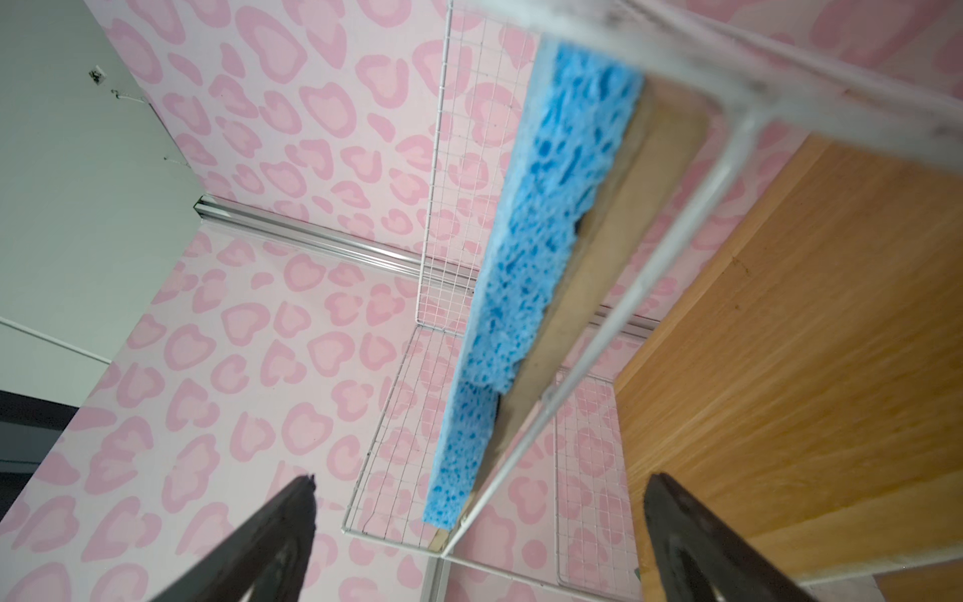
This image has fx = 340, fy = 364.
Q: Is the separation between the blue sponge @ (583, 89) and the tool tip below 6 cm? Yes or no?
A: No
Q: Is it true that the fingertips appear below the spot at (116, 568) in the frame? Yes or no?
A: No
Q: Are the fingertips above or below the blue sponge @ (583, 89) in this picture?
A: Below
